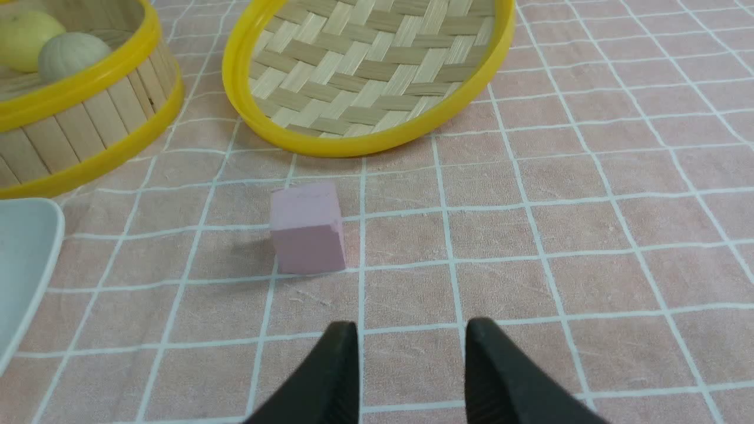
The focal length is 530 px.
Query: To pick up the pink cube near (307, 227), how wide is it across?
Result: Approx. 0.036 m.
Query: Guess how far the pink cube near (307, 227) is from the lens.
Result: Approx. 0.265 m.
